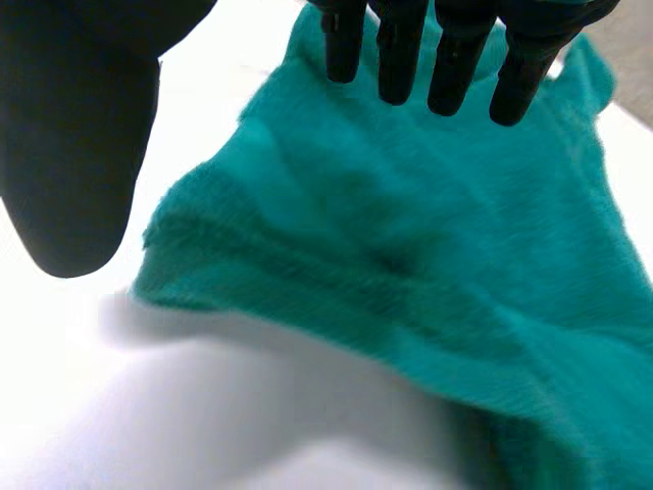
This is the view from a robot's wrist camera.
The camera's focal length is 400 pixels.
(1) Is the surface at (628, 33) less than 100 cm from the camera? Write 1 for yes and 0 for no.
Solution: 1
